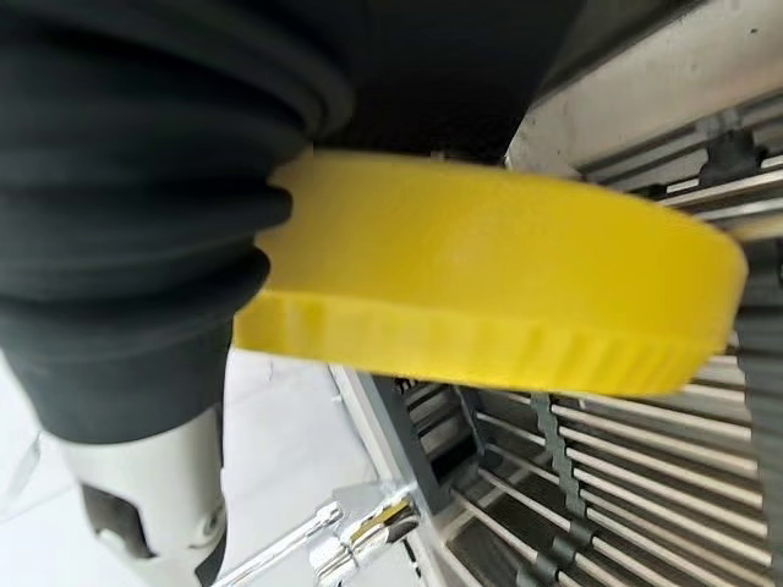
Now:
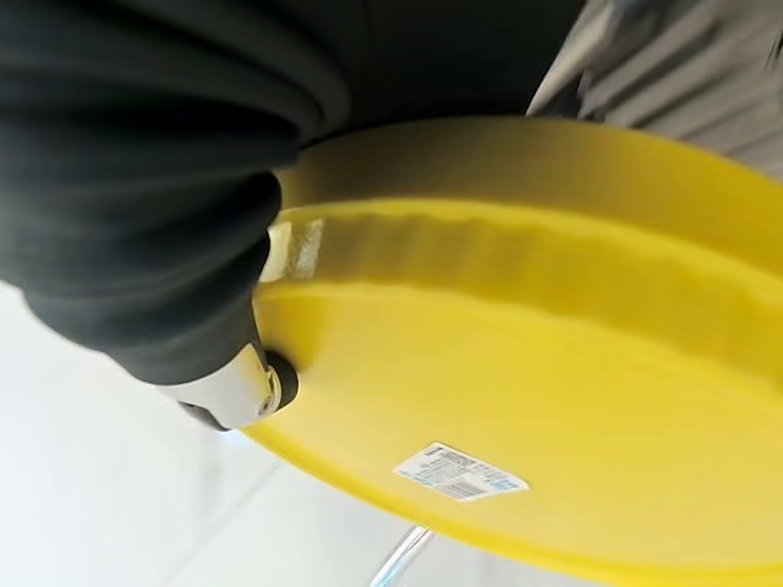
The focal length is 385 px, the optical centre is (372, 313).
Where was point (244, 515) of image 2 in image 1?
[24, 495]
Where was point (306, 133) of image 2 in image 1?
on the gripper
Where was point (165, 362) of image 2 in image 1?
on the gripper
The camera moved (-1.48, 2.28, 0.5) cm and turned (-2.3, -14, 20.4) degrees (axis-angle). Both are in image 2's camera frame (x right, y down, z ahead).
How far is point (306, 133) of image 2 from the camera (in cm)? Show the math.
Same point in image 1: it moves with the camera, so can't triangulate
Depth by eye ~ 6.5 cm
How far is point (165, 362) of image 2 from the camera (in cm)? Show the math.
Same point in image 1: it moves with the camera, so can't triangulate
Depth by eye ~ 7.5 cm
